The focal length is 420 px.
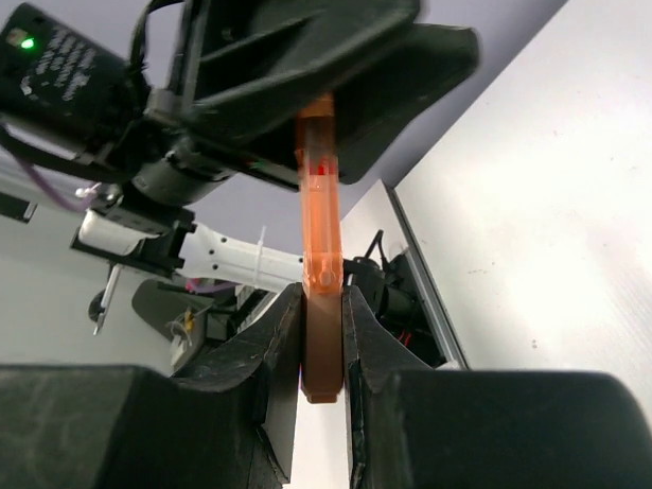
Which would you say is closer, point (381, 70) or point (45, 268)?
point (381, 70)

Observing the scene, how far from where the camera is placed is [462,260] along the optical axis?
0.572 m

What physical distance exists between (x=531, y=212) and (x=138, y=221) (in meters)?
0.442

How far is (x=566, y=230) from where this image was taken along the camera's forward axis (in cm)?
45.9

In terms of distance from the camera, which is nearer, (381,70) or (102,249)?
(381,70)

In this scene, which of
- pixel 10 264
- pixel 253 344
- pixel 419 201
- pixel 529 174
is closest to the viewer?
pixel 253 344

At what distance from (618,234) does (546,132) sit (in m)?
0.182

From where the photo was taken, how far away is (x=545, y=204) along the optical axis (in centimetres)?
49.3

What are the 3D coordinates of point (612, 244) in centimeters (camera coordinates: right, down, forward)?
(29.3, 0.0, 41.3)

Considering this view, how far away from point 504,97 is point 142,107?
561 mm

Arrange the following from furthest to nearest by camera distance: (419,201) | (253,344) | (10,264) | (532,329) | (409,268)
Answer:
(10,264)
(419,201)
(409,268)
(532,329)
(253,344)

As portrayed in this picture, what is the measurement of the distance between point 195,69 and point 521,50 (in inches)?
26.96

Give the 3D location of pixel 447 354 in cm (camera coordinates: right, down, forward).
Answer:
(15.6, 14.1, 52.8)

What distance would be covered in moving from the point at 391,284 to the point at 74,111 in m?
0.519

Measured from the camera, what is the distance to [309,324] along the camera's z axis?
0.129 meters

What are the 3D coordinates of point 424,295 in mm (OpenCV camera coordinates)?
(142, 73, 594)

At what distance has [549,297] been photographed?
1.472 feet

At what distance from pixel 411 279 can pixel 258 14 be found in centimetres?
52.3

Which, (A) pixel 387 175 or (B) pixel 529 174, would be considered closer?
(B) pixel 529 174

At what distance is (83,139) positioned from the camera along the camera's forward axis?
20.8 cm

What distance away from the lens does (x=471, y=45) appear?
0.115 m

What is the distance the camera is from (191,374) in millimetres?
73

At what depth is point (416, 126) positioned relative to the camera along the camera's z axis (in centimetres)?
73.6
